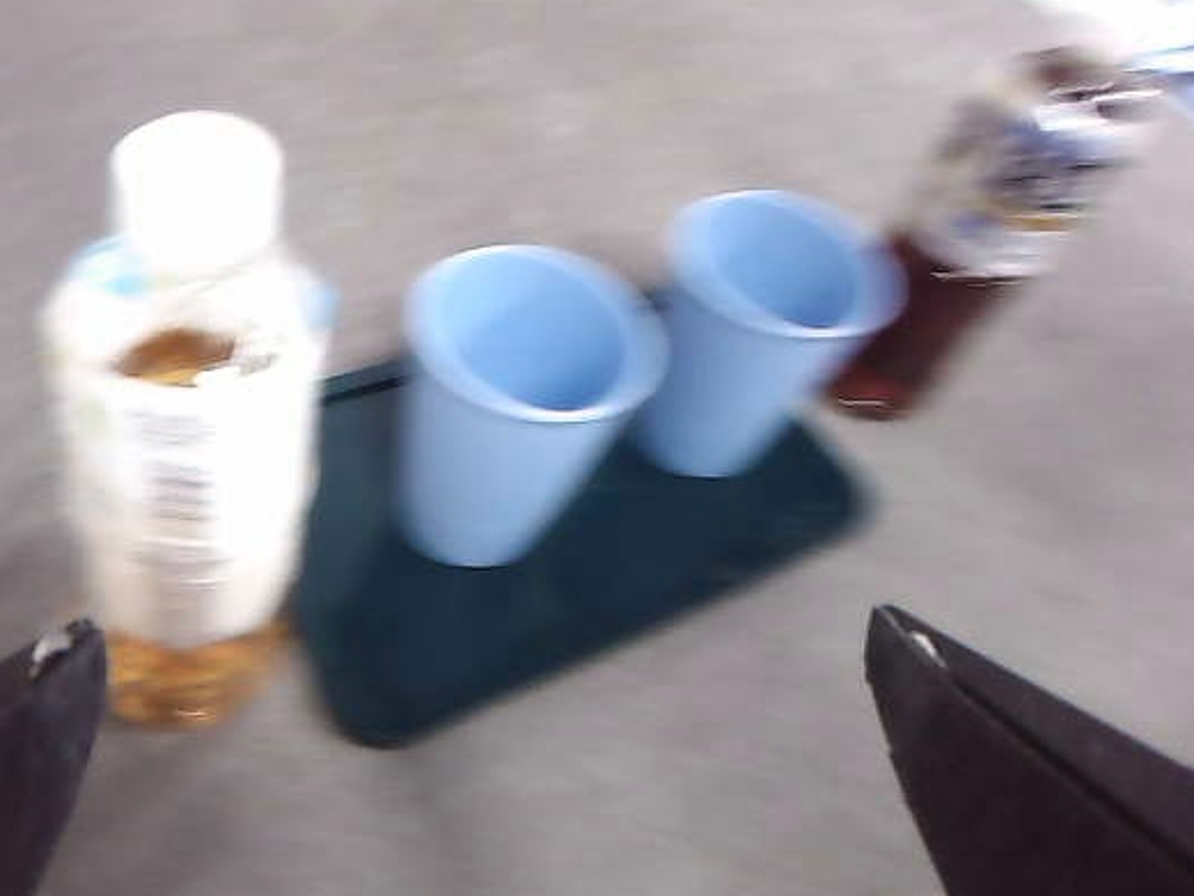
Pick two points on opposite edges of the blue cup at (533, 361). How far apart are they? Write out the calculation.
True size ≈ 12.2 cm
Edge pixels: (522, 554), (541, 247)
Size in the image = sqrt((541 - 522)^2 + (554 - 247)^2) = 308 px
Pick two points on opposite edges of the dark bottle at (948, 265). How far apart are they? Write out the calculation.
True size ≈ 19.6 cm
Edge pixels: (845, 408), (1102, 54)
Size in the image = sqrt((1102 - 845)^2 + (408 - 54)^2) = 437 px
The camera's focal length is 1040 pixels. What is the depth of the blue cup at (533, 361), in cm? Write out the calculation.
Depth = focal length * true size / size in the image = 1040 * 12.2 / 308 = 41.2 cm
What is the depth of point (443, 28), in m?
0.69
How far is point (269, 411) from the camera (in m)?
0.25
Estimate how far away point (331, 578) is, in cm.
39.7
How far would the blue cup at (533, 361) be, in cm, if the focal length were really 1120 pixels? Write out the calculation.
Depth = focal length * true size / size in the image = 1120 * 12.2 / 308 = 44.4 cm
